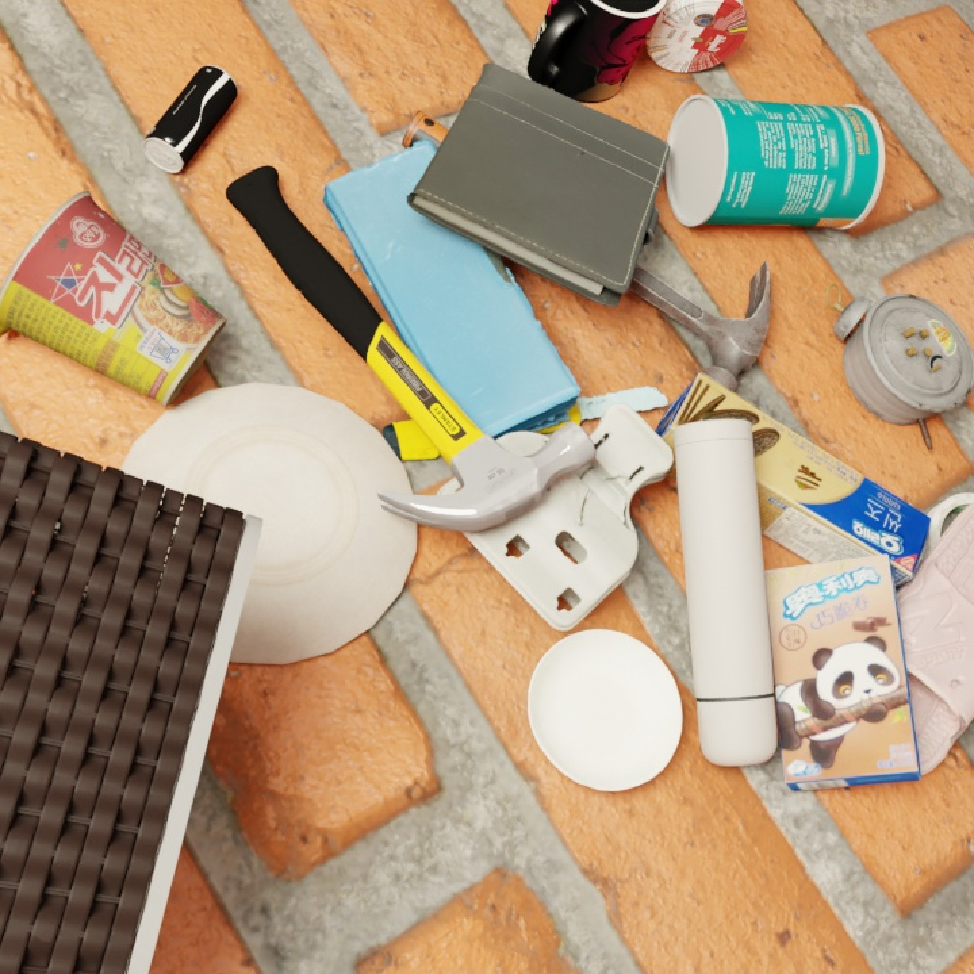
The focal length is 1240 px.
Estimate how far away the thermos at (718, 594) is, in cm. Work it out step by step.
Edges: (711, 419), (740, 767)
Physical size parallel to the image plane ≈ 23.0 cm
Apparent size = √((740 − 711)² + (767 − 419)²) = 349 px
Depth = focal length × physical size / apparent size = 1240 × 23.0 / 349 = 81.7 cm
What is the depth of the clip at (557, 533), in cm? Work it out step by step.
Edges: (513, 587), (665, 441)
Physical size parallel to the image plane ≈ 14.2 cm
Apparent size = √((665 − 513)² + (587 − 441)²) = 211 px
Depth = focal length × physical size / apparent size = 1240 × 14.2 / 211 = 83.5 cm
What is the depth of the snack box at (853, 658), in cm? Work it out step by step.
Edges: (823, 563), (853, 785)
Physical size parallel to the image plane ≈ 15.1 cm
Apparent size = √((853 − 823)² + (785 − 563)²) = 224 px
Depth = focal length × physical size / apparent size = 1240 × 15.1 / 224 = 83.6 cm
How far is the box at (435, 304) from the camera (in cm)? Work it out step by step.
Edges: (372, 164), (530, 429)
Physical size parallel to the image plane ≈ 21.8 cm
Apparent size = √((530 − 372)² + (429 − 164)²) = 309 px
Depth = focal length × physical size / apparent size = 1240 × 21.8 / 309 = 87.5 cm
